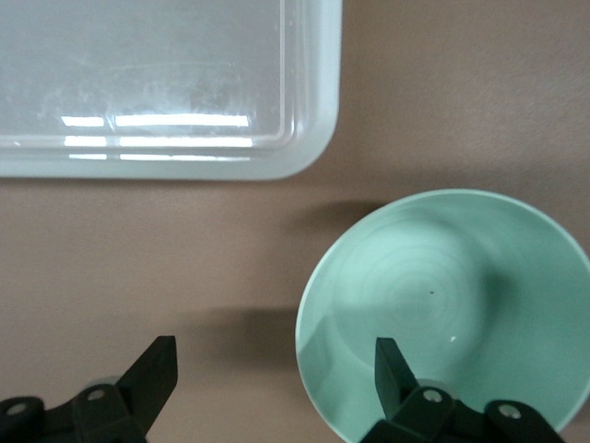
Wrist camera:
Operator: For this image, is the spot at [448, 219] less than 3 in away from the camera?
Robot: No.
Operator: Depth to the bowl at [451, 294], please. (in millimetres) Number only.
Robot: 182
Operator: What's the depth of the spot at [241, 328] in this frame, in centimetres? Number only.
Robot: 18.5
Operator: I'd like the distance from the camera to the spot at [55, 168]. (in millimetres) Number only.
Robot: 172
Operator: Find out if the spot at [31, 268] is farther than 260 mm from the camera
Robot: No.
